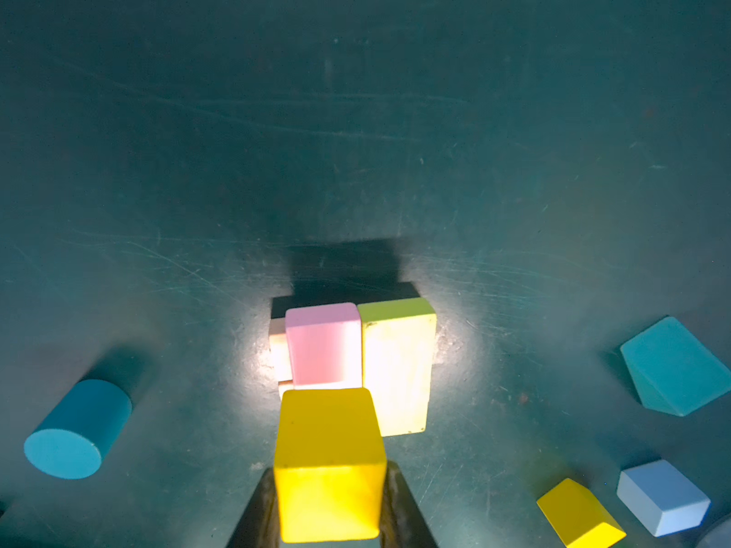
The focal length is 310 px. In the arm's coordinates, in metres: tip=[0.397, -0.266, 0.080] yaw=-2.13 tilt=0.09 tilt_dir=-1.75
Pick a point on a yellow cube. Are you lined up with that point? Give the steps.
Yellow cube: at (330, 459)
Going straight down, the gripper lands at: (322, 483)
Offset right in the picture ~ 0.001 m
Offset up in the picture ~ 0.017 m
Picture right, in the arm's axes = (cos(yaw), sin(yaw)) = (cos(-2.13), sin(-2.13)) = (-0.531, -0.848)
Picture up, in the arm's axes = (-sin(yaw), cos(yaw)) = (0.848, -0.531)
Move = offset right * picture right + offset up * picture up = 0.001 * (-0.531, -0.848) + 0.017 * (0.848, -0.531) = (0.014, -0.010) m
Target = tip + move = (0.397, -0.266) + (0.014, -0.010) = (0.411, -0.276) m
Distance to move = sqrt(0.014**2 + (-0.010)**2) = 0.017 m
Lined up (within 0.02 m)? 0.017 < 0.02, so yes
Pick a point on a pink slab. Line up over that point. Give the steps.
Pink slab: at (324, 329)
Going straight down, the gripper lands at: (322, 483)
Offset right in the picture ~ 0.004 m
Offset up in the picture ~ 0.026 m
Picture right, in the arm's axes = (cos(yaw), sin(yaw)) = (cos(-2.13), sin(-2.13)) = (-0.531, -0.848)
Picture up, in the arm's axes = (-sin(yaw), cos(yaw)) = (0.848, -0.531)
Move = offset right * picture right + offset up * picture up = 0.004 * (-0.531, -0.848) + 0.026 * (0.848, -0.531) = (0.020, -0.017) m
Target = tip + move = (0.397, -0.266) + (0.020, -0.017) = (0.417, -0.283) m
Distance to move = sqrt(0.020**2 + (-0.017)**2) = 0.026 m
Lined up before the move (within 0.02 m)? 0.026 >= 0.02, so no
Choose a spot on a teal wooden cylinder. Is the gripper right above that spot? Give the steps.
Teal wooden cylinder: at (68, 446)
Going straight down, the gripper lands at: (322, 483)
Offset right in the picture ~ -0.107 m
Offset up in the picture ~ -0.022 m, ignoring height (the point only appears above the landing spot because of the viewpoint)
Picture right, in the arm's axes = (cos(yaw), sin(yaw)) = (cos(-2.13), sin(-2.13)) = (-0.531, -0.848)
Picture up, in the arm's axes = (-sin(yaw), cos(yaw)) = (0.848, -0.531)
Move = offset right * picture right + offset up * picture up = -0.107 * (-0.531, -0.848) + (-0.022) * (0.848, -0.531) = (0.038, 0.102) m
Target = tip + move = (0.397, -0.266) + (0.038, 0.102) = (0.435, -0.164) m
Distance to move = sqrt(0.038**2 + 0.102**2) = 0.109 m
Lined up (within 0.02 m)? 0.109 >= 0.02, so no
